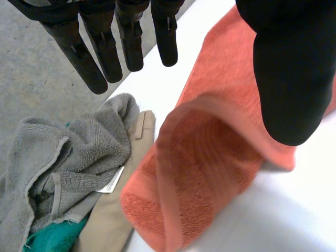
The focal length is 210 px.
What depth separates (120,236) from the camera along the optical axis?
23.2 centimetres

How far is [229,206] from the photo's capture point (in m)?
0.199

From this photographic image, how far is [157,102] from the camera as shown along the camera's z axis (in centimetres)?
41.6

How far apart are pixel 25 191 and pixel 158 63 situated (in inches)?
16.29

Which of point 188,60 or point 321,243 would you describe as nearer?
point 321,243

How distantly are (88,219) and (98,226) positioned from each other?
0.033 metres

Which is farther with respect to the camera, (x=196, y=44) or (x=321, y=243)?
(x=196, y=44)

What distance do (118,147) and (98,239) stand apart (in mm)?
123

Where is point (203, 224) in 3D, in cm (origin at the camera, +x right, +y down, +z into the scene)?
(3.1, 8.5, 18.1)

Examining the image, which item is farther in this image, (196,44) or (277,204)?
(196,44)

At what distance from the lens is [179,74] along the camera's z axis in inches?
17.44

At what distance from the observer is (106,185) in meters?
0.304

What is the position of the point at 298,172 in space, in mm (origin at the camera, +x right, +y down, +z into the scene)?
(119, 41, 186)

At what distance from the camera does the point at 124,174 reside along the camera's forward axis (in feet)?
1.010

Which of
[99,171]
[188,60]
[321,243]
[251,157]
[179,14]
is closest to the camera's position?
[321,243]

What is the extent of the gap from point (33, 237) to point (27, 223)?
2.1 centimetres

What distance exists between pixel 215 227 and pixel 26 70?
22.08 inches

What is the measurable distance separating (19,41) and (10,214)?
40.3 centimetres

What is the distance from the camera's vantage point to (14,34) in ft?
1.568

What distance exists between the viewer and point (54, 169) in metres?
0.291

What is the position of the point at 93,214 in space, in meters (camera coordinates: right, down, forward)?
(-0.099, 0.115, 0.269)

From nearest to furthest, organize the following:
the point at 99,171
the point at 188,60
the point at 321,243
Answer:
the point at 321,243
the point at 99,171
the point at 188,60

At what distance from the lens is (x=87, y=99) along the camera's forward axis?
0.607 metres
